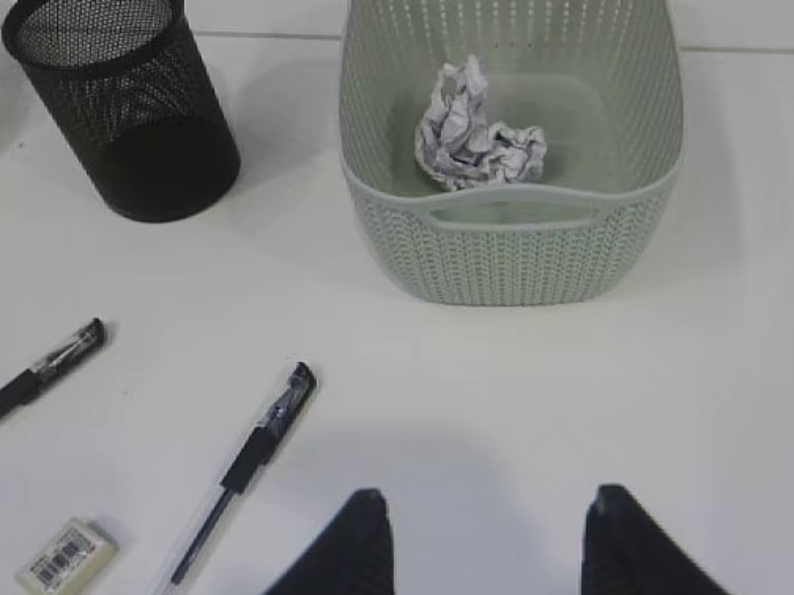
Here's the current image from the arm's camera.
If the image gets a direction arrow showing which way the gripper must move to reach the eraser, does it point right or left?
Left
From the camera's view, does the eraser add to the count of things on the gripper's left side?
Yes
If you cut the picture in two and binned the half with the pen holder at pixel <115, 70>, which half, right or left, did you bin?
Left
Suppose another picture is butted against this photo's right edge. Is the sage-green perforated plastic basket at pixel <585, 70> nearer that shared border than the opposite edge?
Yes
